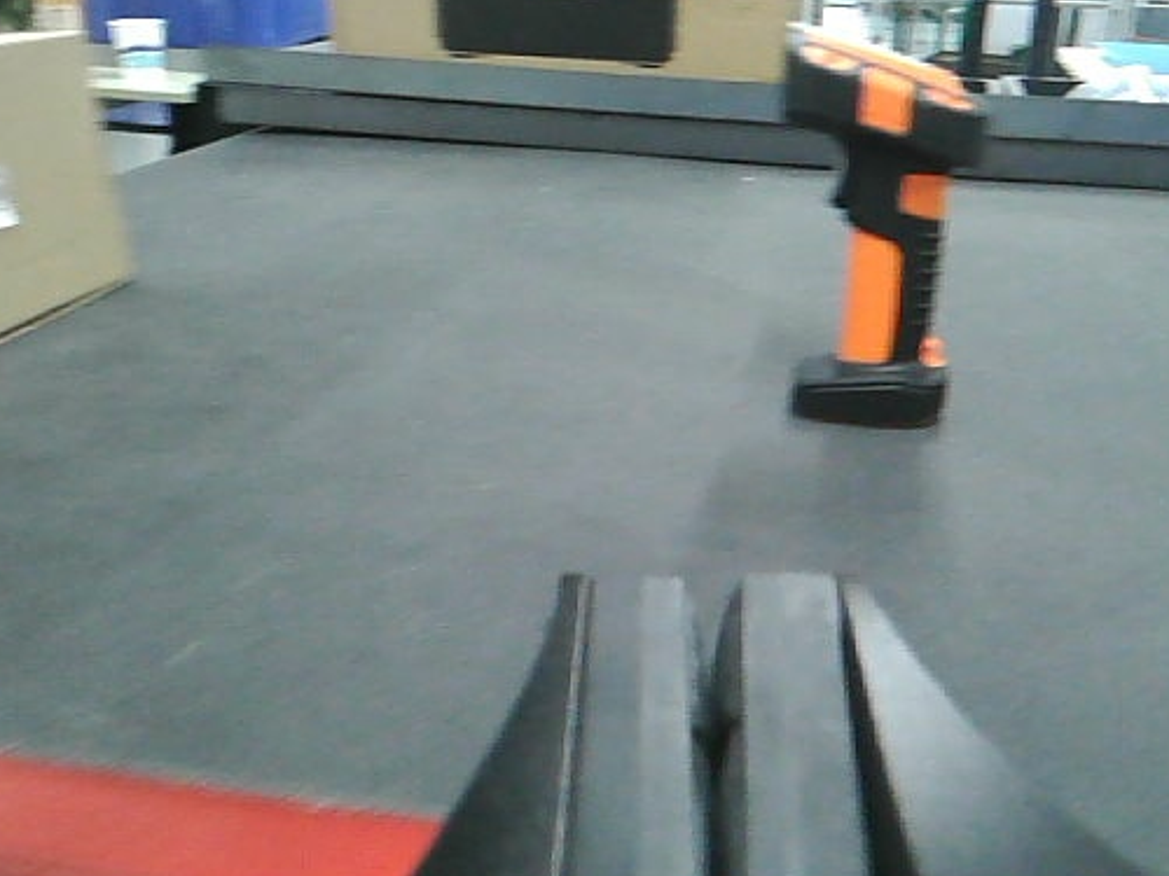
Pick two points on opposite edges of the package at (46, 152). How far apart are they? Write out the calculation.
Actual size ~ 16.1 cm
Edge pixels: (46, 33), (46, 314)
Size in the image = 314 - 33 = 281 px
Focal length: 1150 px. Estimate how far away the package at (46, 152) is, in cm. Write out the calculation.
Depth = focal length * actual size / size in the image = 1150 * 16.1 / 281 = 65.9 cm
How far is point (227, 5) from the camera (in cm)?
189.0
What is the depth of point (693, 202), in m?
0.999
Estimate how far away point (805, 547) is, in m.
0.462
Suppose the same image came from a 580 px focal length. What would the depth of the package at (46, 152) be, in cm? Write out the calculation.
Depth = focal length * actual size / size in the image = 580 * 16.1 / 281 = 33.2 cm
